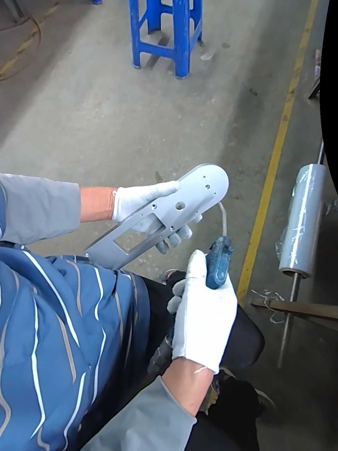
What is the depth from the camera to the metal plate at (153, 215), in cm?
41.3
